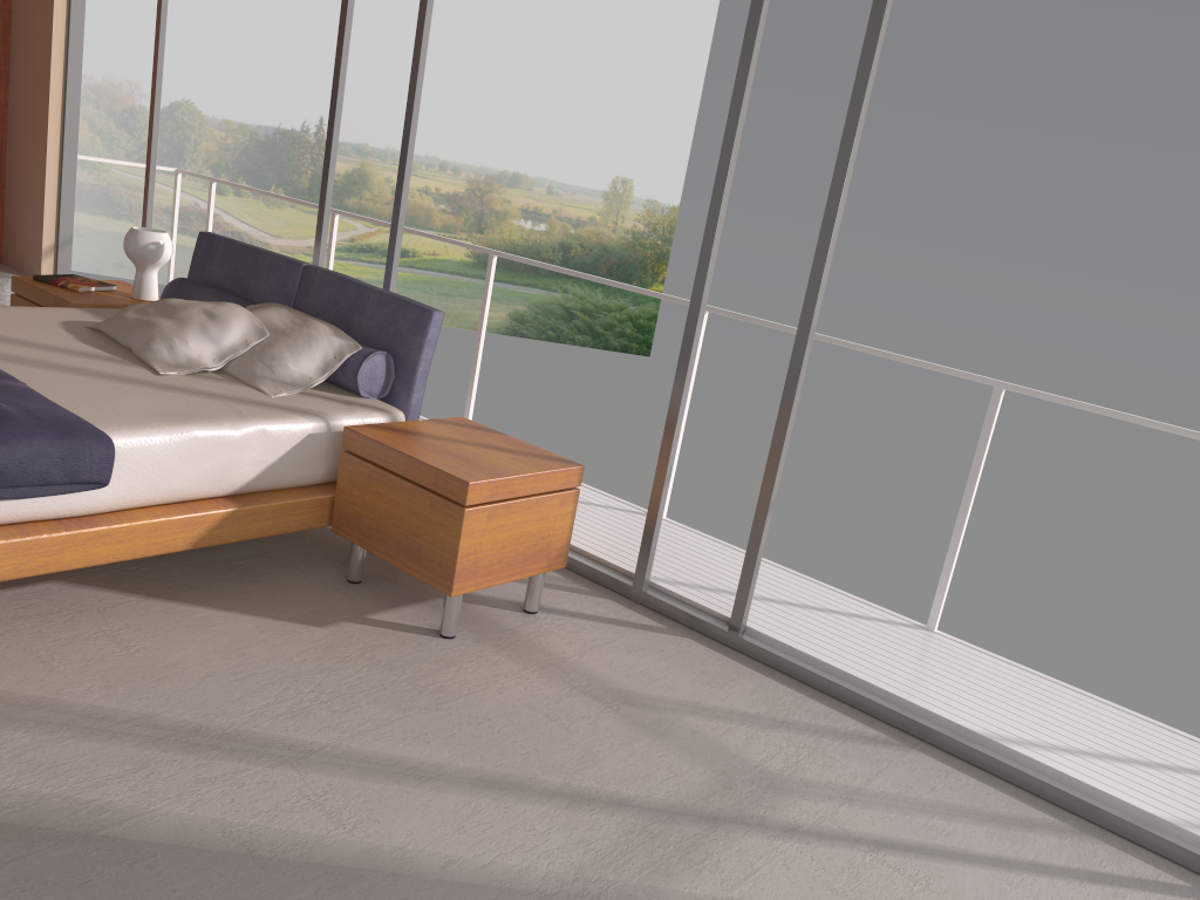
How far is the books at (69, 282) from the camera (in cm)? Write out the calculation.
Edge pixels: (33, 275), (117, 290)
Physical size ~ 42.1 cm
Size in the image = sqrt((117 - 33)**2 + (290 - 275)**2) = 85 px
Focal length ~ 1040 px
Depth = focal length * physical size / size in the image = 1040 * 42.1 / 85 = 515.1 cm
